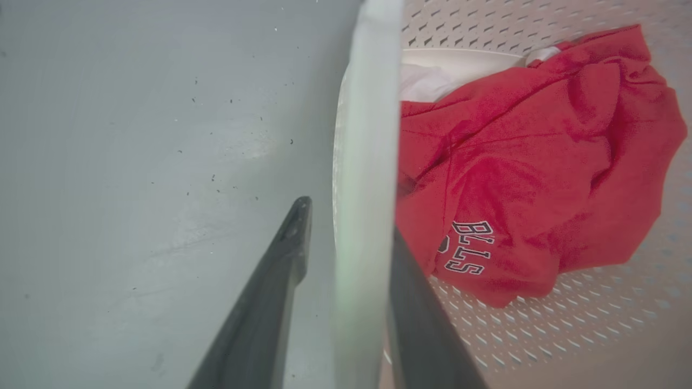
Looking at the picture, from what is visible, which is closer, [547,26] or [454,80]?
[547,26]

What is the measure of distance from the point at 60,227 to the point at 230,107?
7.45 inches

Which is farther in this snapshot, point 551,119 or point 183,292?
point 183,292

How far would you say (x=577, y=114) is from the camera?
0.185 m

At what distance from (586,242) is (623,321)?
0.070 meters

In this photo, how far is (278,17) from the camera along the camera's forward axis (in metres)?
0.209

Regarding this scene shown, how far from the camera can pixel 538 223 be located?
19.3 cm

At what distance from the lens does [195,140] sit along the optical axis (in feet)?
0.734

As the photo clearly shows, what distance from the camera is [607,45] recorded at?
182 mm

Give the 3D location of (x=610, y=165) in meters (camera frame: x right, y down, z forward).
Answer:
(0.192, -0.015, 0.184)

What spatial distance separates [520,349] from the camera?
190 millimetres

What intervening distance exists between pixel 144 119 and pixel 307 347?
0.257m

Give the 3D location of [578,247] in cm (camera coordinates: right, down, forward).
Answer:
(18.8, 4.9, 20.7)

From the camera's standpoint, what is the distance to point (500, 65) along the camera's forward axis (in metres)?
0.220

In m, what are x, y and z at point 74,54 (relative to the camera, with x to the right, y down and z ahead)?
(-0.214, -0.105, 0.198)

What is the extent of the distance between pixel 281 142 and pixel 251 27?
3.67 inches

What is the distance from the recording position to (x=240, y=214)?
23.9 centimetres

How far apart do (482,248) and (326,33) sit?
0.706 feet

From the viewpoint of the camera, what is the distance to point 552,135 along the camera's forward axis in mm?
184

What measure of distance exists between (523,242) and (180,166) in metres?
0.285
